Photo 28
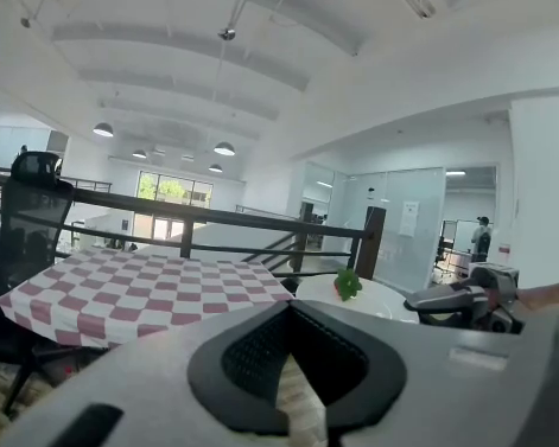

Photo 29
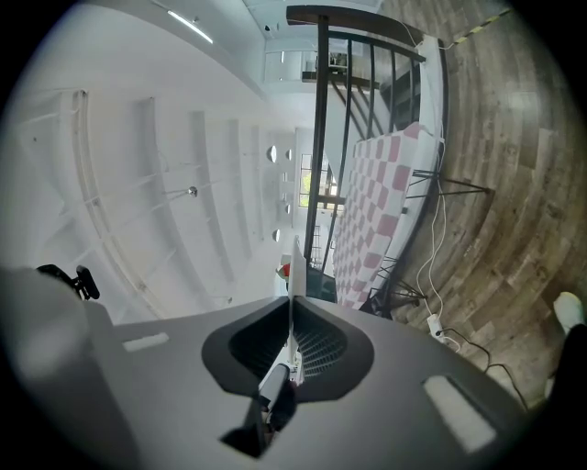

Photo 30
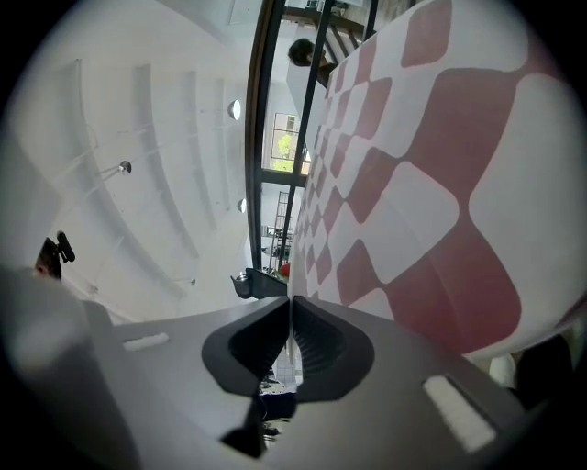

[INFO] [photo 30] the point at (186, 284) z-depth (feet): 12
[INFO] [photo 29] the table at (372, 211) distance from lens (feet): 2
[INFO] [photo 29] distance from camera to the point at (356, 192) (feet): 3
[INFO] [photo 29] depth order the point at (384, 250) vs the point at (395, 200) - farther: point at (384, 250)
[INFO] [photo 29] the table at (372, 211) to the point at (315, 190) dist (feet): 2
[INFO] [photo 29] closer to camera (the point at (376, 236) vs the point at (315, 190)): point at (376, 236)
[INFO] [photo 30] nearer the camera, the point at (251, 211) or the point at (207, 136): point at (251, 211)
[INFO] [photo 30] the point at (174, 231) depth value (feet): 10
